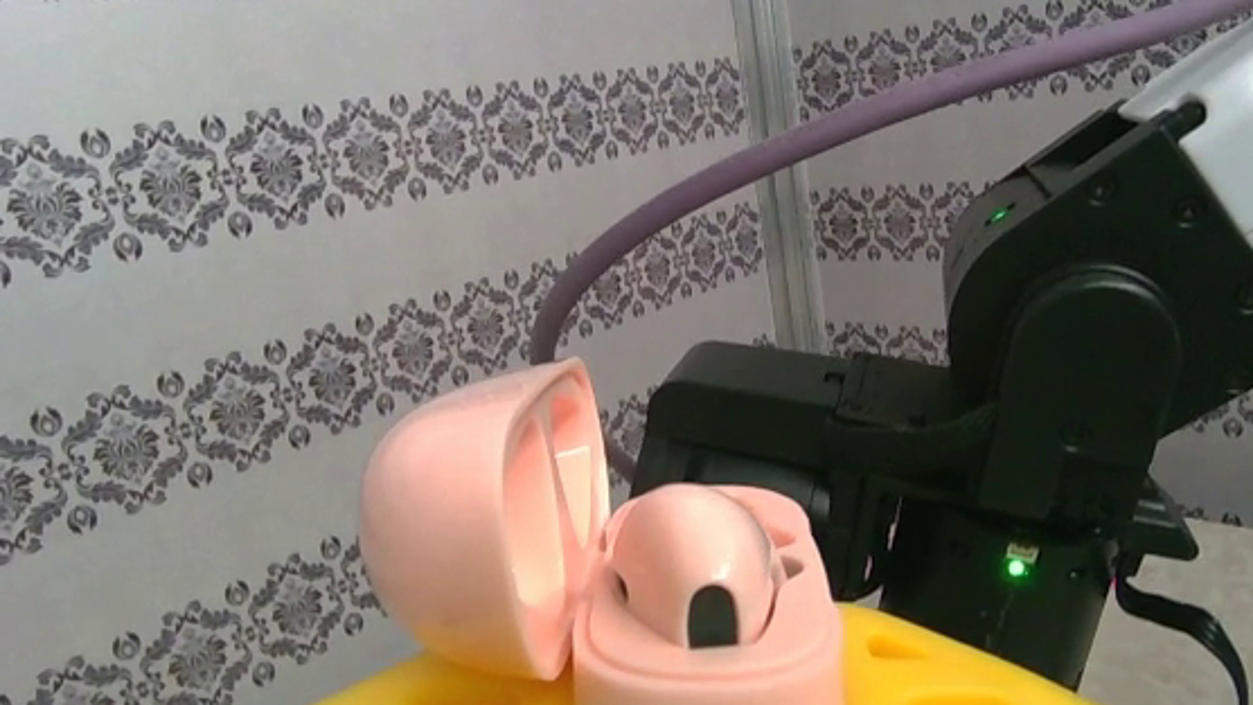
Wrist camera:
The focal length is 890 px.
Q: Can I get the width of the seated earbud, in mm? Roughly is fine.
A: 14mm
